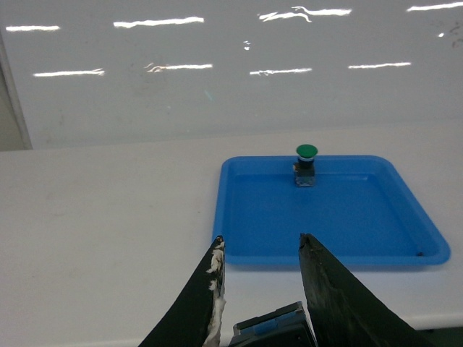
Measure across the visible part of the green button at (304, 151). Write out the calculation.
Physical size ≈ 3.6 cm
Edge pixels: (296, 151), (317, 151)
Apparent size = 317 − 296 = 21 px
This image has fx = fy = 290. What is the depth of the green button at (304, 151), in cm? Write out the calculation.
Depth = focal length × physical size ÷ apparent size = 290 × 3.6 ÷ 21 = 49.7 cm
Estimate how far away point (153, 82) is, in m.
0.696
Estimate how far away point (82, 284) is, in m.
0.412
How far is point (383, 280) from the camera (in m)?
0.394
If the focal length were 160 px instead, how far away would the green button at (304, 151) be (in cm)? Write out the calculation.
Depth = focal length × physical size ÷ apparent size = 160 × 3.6 ÷ 21 = 27.4 cm
